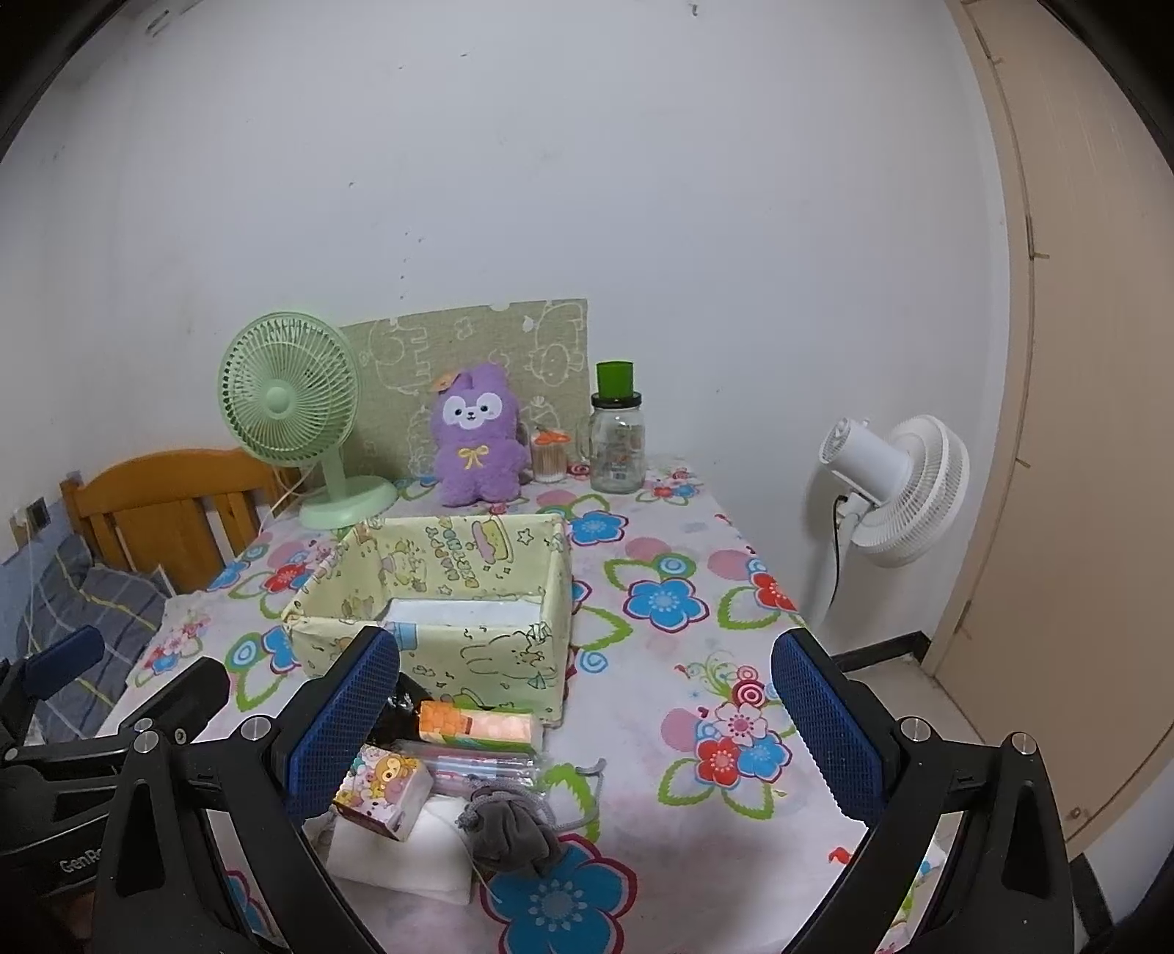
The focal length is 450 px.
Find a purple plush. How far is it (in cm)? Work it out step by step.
Position in the image: (483, 459)
Endpoints: (434, 437), (517, 430)
Size in pixels = √((517 − 434)² + (437 − 430)²) = 83 px
Real size ≈ 12.5 cm
Distance from the camera = focal length × real size ÷ size in pixels = 450 × 12.5 ÷ 83 = 67.8 cm
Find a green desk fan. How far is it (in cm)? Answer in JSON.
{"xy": [287, 382], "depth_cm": 46.3}
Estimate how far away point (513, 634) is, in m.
0.252
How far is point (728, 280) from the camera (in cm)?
67.2
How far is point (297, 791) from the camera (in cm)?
5.3
